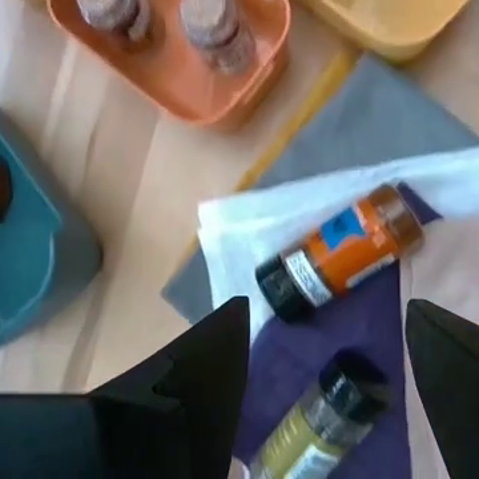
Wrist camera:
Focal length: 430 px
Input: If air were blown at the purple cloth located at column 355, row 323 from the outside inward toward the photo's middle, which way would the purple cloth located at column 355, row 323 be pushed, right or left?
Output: left
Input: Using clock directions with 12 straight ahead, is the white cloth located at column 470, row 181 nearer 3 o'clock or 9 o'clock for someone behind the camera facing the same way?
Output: 3 o'clock
